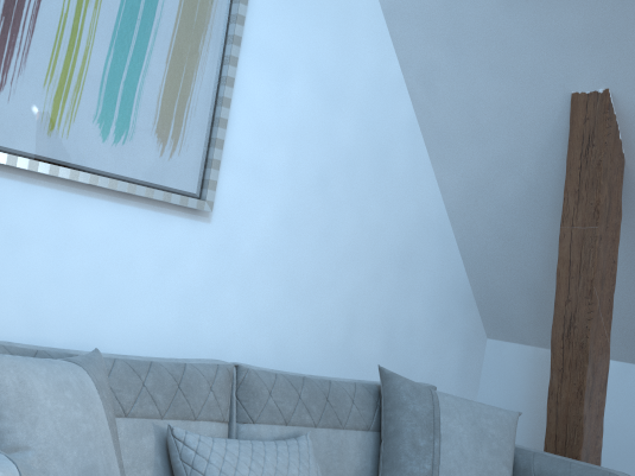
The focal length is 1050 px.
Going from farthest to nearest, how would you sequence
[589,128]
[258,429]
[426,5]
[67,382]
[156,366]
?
[426,5] > [589,128] > [258,429] > [156,366] > [67,382]

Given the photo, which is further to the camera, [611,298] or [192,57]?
[611,298]

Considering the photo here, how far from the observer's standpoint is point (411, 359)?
449cm

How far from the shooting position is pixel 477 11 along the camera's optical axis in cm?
390

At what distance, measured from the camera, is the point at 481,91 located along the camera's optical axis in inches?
161

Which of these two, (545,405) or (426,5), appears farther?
(545,405)

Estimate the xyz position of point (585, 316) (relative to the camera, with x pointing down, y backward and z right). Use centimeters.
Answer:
(28, -376, 94)

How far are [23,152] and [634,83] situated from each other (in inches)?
79.7

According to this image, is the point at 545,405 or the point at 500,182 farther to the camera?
the point at 545,405

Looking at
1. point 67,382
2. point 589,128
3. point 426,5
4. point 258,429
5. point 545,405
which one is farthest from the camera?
point 545,405

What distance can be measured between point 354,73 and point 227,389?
5.31ft

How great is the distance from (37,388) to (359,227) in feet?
7.07

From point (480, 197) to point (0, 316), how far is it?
6.87 ft

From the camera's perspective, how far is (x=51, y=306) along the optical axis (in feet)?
10.7

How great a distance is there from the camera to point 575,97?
3.81 meters

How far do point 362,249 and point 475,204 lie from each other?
1.81 feet

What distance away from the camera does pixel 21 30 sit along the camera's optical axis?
3.10m

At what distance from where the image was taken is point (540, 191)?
4161 mm

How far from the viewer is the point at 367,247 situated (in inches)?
167

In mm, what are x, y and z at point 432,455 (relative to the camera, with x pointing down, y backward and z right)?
(665, -3216, 352)

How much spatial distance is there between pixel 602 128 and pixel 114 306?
1780mm

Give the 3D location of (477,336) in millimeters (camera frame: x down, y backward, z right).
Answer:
(448, -4796, 724)

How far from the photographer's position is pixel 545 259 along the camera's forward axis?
434cm
